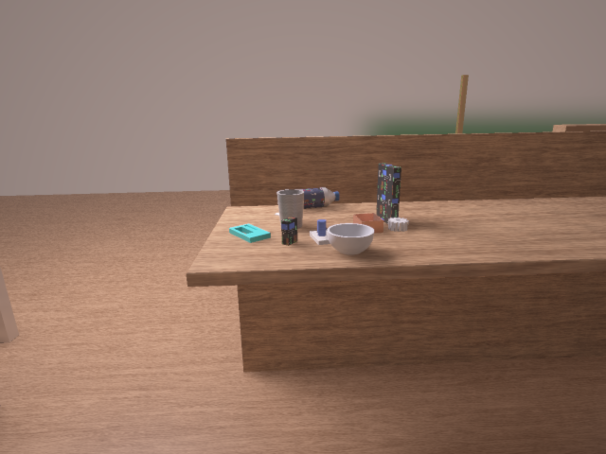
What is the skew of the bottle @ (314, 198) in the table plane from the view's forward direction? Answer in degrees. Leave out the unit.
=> 74
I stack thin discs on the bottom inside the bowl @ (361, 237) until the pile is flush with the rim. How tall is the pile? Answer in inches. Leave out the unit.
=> 1.8
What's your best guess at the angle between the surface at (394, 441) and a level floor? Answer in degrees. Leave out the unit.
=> 0
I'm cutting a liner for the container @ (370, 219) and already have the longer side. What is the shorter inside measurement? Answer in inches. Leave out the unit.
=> 2.1
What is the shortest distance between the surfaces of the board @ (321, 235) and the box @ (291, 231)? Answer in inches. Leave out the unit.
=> 1.5
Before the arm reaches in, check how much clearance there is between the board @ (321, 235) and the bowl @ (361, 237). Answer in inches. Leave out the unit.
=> 0.6
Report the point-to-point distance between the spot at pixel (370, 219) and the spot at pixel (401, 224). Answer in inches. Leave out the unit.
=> 3.5
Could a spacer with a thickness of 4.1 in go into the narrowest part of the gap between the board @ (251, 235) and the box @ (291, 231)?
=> Nope.
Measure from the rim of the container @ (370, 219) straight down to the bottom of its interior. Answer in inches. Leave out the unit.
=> 1.2
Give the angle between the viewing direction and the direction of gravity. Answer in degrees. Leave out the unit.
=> 73
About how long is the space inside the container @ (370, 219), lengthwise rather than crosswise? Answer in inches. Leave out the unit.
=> 2.7
